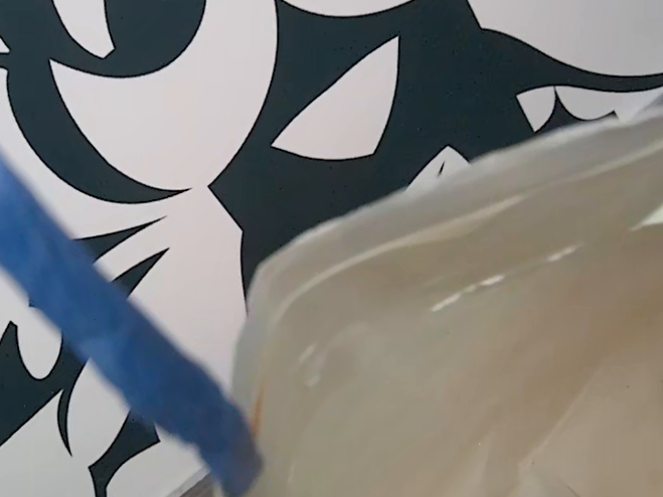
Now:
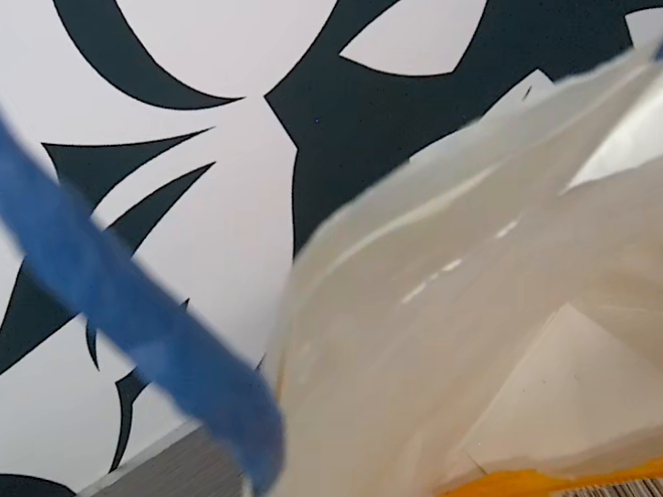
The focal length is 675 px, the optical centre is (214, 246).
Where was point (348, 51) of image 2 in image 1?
[279, 142]
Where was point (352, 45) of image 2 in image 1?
[282, 137]
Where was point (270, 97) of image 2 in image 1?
[213, 186]
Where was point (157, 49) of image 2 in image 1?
[108, 152]
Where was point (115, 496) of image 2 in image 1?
out of view
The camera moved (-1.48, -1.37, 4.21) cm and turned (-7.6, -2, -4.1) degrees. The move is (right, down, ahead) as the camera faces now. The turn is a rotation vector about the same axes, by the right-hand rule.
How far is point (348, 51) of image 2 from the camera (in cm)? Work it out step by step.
Same point in image 1: (279, 142)
Lens distortion: small, but non-square pixels can throw off triangulation
Estimated depth ≈ 43.2 cm
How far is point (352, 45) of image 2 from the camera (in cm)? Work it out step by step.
Same point in image 1: (282, 137)
Lens distortion: small, but non-square pixels can throw off triangulation
Estimated depth ≈ 43.1 cm
